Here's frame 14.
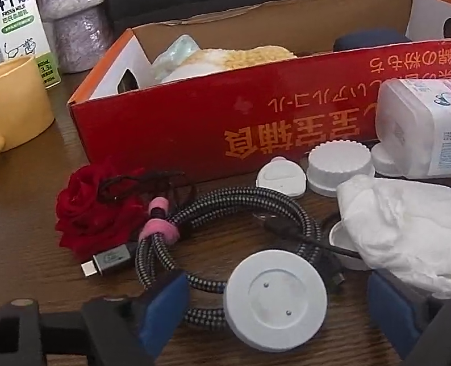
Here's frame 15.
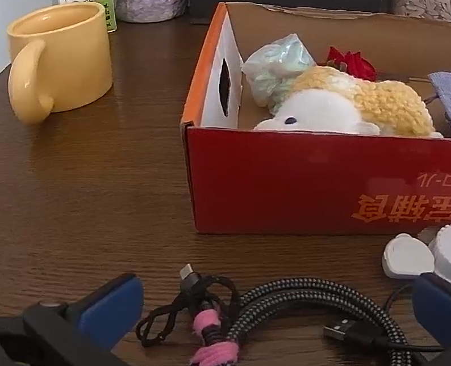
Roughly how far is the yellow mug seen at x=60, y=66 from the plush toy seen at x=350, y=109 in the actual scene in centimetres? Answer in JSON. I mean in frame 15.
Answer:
{"estimate_cm": 23.6}
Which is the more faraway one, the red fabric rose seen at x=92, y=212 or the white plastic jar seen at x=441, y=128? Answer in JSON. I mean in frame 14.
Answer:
{"estimate": "red fabric rose"}
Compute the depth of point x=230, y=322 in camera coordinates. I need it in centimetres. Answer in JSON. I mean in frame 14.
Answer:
{"estimate_cm": 15.4}
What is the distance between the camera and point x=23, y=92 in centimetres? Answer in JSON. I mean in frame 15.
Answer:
{"estimate_cm": 28.9}
